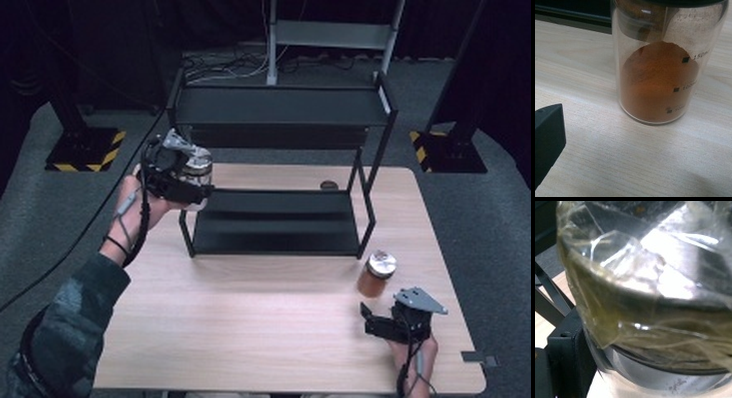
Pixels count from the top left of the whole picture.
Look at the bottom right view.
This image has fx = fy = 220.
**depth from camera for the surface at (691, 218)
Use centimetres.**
6.0cm.

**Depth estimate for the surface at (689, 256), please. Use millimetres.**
54mm.

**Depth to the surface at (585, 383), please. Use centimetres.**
8.2cm.

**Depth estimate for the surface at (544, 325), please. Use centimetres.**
41.7cm.

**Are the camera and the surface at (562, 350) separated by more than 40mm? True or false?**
True.

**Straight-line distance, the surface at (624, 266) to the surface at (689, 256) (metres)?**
0.016m.

